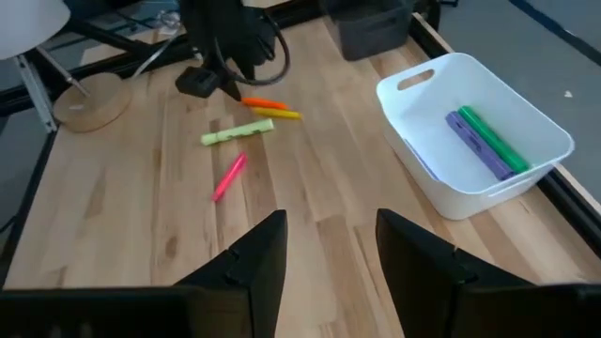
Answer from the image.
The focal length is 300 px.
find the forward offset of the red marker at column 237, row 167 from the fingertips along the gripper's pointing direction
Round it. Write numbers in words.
thirty-four centimetres
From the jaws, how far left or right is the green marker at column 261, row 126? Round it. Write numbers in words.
left: eight centimetres
